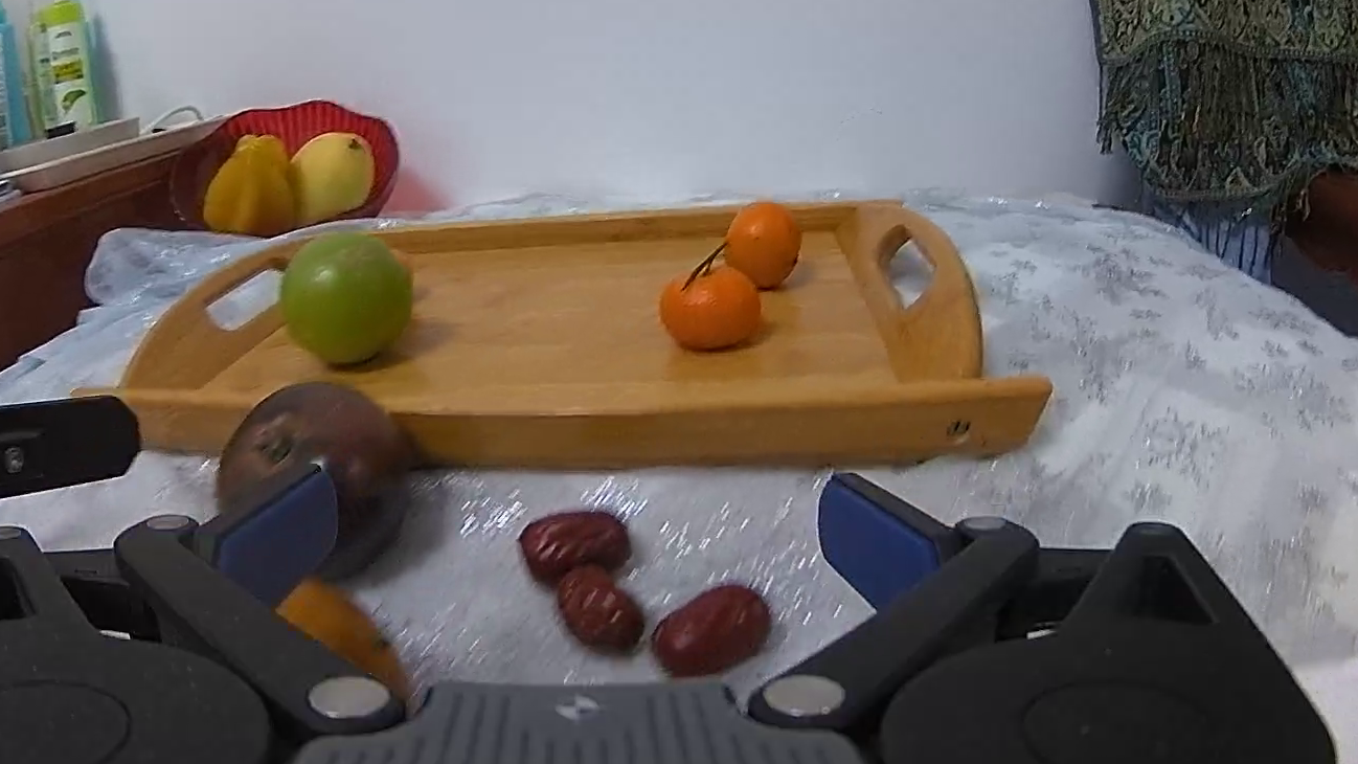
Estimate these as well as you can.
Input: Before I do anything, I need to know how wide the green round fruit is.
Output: 6.0 centimetres
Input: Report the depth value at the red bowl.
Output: 61.9 centimetres
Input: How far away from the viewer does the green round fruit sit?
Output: 31.6 centimetres
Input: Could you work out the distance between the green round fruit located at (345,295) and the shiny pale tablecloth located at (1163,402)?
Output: 33.5 centimetres
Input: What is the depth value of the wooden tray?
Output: 24.6 centimetres
